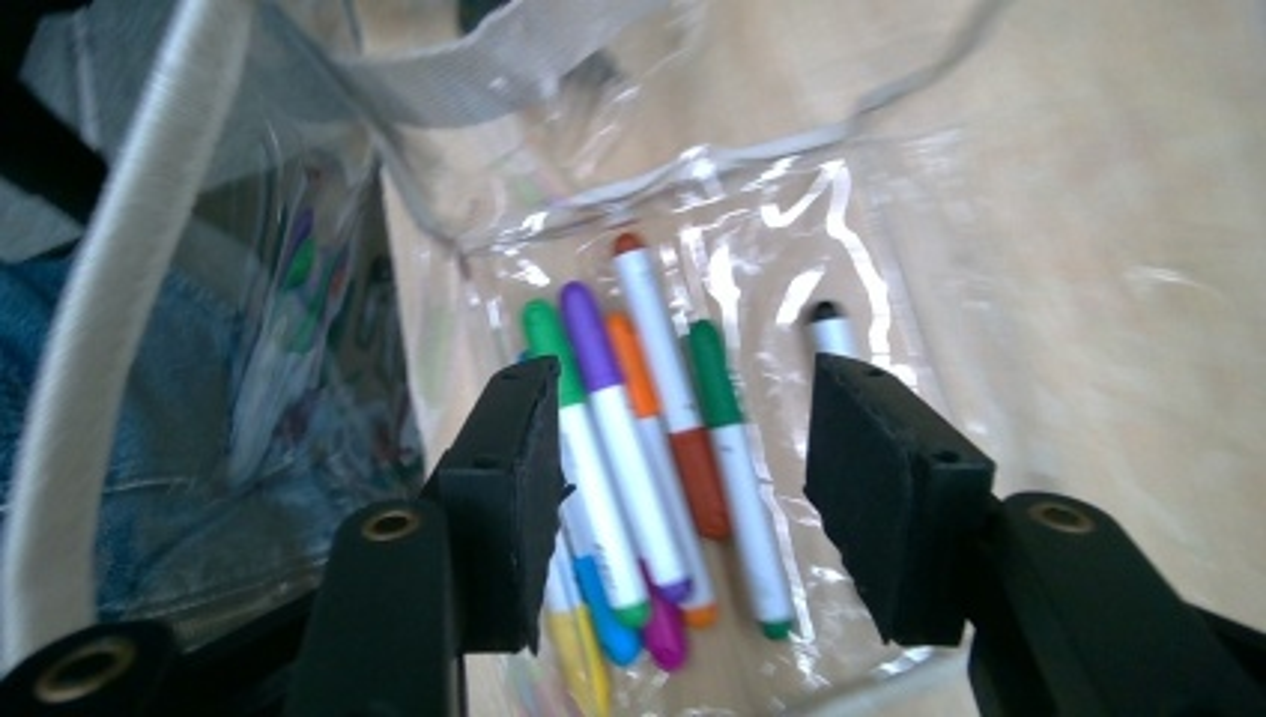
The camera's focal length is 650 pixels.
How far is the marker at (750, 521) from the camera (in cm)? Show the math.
Physical size ≈ 13.5 cm
Edge pixels: (700, 320), (779, 636)
Size in the image = √((779 − 700)² + (636 − 320)²) = 326 px
Depth = focal length × physical size / size in the image = 650 × 13.5 / 326 = 26.9 cm
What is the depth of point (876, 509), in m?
0.080
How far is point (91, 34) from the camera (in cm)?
98.5
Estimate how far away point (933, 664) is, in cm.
27.2
